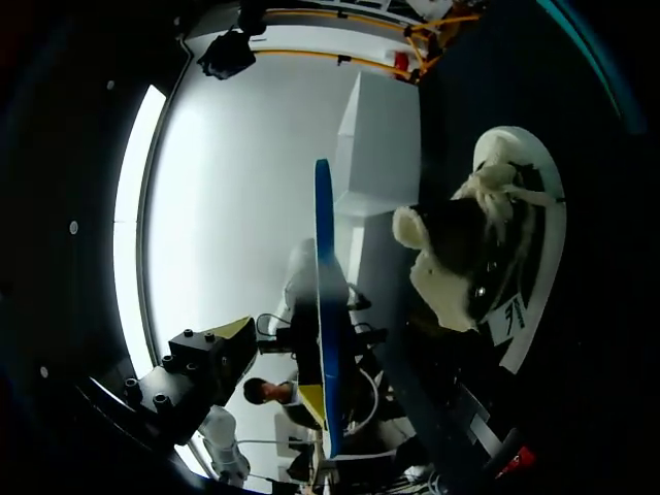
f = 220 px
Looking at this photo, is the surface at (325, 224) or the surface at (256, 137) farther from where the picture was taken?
The surface at (256, 137) is further away.
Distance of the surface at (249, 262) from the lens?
That's 1.58 metres.
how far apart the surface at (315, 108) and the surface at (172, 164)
The distance is about 1.31 metres.
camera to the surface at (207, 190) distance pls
It's 1.49 metres away.
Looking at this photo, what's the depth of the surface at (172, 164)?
It's about 1.44 metres away.
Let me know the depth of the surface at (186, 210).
The camera is 1.49 metres from the surface at (186, 210).
